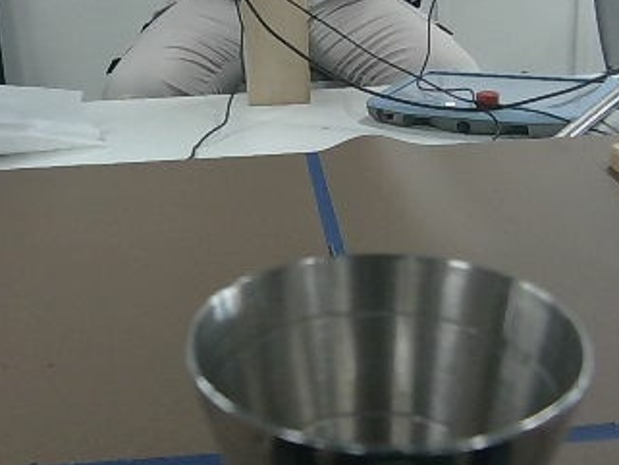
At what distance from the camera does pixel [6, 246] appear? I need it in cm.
56.1 cm
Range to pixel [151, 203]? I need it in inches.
24.5 in
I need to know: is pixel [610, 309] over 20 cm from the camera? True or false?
true
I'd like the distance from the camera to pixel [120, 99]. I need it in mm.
1429 mm
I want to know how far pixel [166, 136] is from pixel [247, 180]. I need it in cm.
54.6 cm
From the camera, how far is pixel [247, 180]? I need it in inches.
26.2 in
